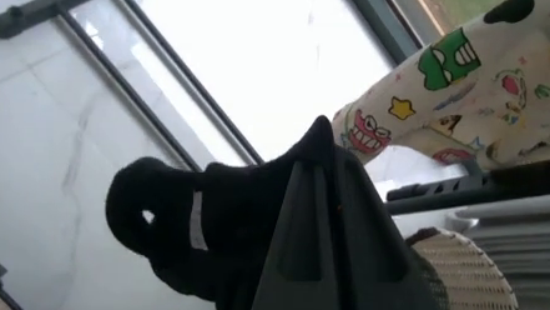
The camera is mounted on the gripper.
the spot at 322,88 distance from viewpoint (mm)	1184
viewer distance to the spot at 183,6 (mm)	1061
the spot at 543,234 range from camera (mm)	1080
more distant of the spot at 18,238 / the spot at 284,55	spot at 284,55
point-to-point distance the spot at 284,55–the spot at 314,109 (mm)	173
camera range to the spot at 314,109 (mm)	1160
